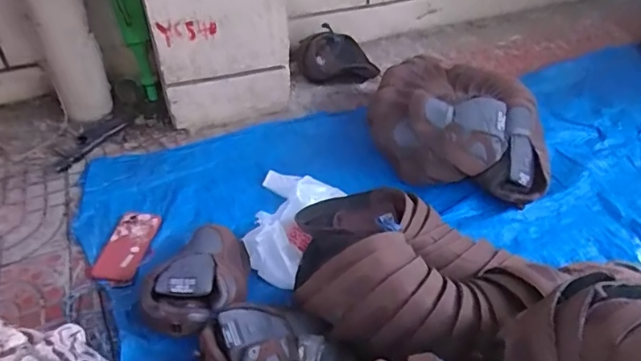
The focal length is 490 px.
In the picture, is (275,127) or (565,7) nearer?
(275,127)

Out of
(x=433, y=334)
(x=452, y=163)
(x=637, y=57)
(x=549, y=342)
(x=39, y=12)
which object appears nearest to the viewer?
(x=549, y=342)

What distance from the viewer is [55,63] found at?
3.884 feet

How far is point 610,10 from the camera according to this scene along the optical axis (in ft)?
5.59

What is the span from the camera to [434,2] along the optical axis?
1.58 meters

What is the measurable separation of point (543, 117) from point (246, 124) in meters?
0.80

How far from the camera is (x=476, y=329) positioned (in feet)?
2.11

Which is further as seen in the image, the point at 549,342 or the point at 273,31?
the point at 273,31

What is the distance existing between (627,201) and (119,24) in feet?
4.12

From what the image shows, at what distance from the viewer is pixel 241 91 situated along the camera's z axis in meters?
1.22

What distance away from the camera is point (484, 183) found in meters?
1.06

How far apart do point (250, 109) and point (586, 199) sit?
0.83 m

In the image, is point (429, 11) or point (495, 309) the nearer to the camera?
point (495, 309)

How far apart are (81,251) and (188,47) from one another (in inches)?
19.35

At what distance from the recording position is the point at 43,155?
1182mm

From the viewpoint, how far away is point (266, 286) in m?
0.92

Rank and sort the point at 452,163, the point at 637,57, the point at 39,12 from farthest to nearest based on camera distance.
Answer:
the point at 637,57, the point at 39,12, the point at 452,163

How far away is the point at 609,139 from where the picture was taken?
1.26 metres

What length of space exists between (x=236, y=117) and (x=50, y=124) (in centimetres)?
48.1

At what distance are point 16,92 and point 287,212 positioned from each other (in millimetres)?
866

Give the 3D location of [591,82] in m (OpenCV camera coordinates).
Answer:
(0.789, -0.285, 1.421)

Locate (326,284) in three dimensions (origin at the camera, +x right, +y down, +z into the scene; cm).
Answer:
(0.9, 15.6, 73.7)

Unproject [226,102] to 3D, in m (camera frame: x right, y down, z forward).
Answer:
(-0.236, -0.196, 1.230)
